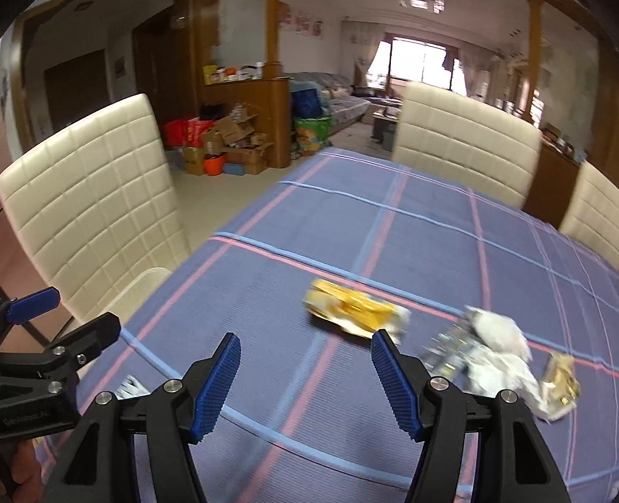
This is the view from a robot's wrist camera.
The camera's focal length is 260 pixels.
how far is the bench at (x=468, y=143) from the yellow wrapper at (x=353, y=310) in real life 571 millimetres.
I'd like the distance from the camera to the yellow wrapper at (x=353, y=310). 206 millimetres.
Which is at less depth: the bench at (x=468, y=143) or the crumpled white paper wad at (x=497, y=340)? The crumpled white paper wad.
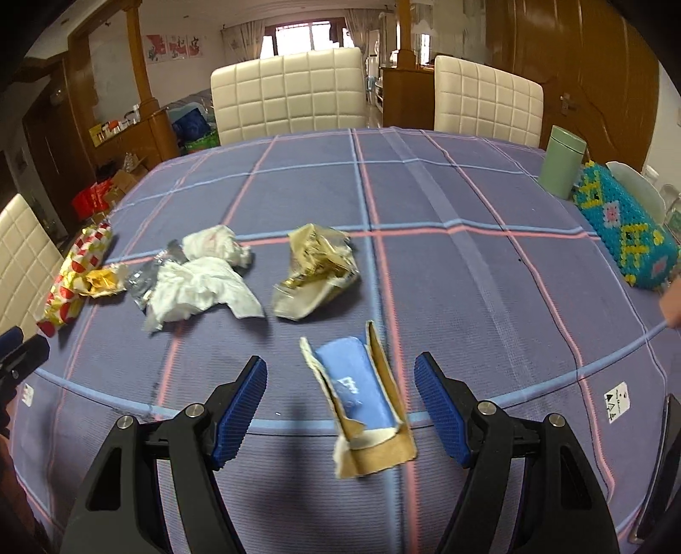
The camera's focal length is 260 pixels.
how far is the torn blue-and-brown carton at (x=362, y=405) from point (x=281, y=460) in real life 55 millimetres.
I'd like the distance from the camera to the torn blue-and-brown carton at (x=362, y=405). 131 millimetres.
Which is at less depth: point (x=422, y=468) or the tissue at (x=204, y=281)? Point (x=422, y=468).
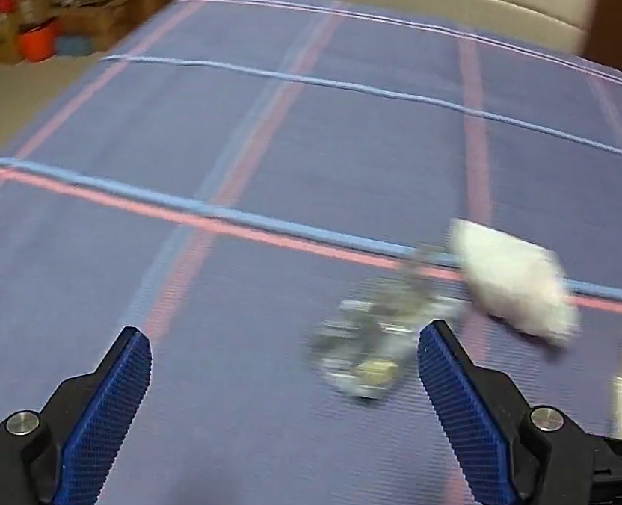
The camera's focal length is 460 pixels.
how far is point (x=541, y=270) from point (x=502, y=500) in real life 159 millimetres.
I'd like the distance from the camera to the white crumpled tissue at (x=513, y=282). 197 millimetres.
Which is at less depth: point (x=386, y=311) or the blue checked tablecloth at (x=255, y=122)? Point (x=386, y=311).
